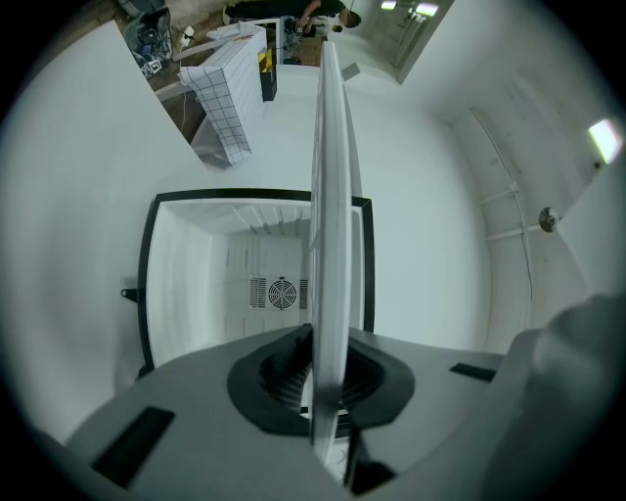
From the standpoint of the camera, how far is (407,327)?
0.776 m

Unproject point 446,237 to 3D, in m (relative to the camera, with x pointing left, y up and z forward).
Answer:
(-1.003, 0.113, 0.888)

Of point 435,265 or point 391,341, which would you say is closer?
point 391,341

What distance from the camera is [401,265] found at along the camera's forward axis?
2.680ft

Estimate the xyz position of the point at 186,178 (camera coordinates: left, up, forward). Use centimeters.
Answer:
(40.2, 23.5, 35.4)

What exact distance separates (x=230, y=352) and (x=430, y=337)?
49.10 inches

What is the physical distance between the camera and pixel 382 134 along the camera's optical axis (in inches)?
36.46

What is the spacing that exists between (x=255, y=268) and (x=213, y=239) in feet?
0.558

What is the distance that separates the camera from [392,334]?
2.501 feet

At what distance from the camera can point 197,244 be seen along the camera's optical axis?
0.358m

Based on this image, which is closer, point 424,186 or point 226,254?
point 226,254

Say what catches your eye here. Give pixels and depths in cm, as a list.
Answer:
- shelf (333,195): 6.5 cm

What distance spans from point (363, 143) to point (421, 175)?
0.514m

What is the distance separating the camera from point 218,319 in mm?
386

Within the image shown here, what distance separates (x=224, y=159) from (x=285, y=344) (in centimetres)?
116.3

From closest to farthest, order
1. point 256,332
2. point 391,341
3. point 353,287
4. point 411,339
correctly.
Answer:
point 391,341
point 353,287
point 256,332
point 411,339

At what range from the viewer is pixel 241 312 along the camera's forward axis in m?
0.398

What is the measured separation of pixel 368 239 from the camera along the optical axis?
10.13 inches
